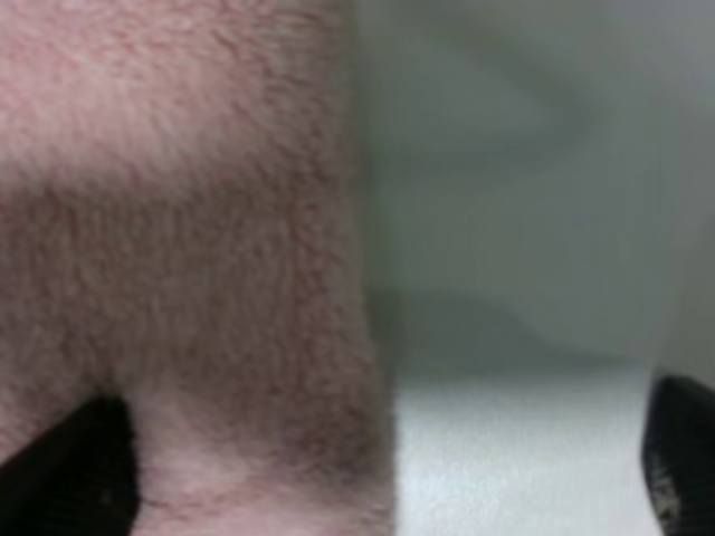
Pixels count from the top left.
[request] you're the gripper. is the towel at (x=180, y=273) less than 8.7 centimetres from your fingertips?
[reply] yes
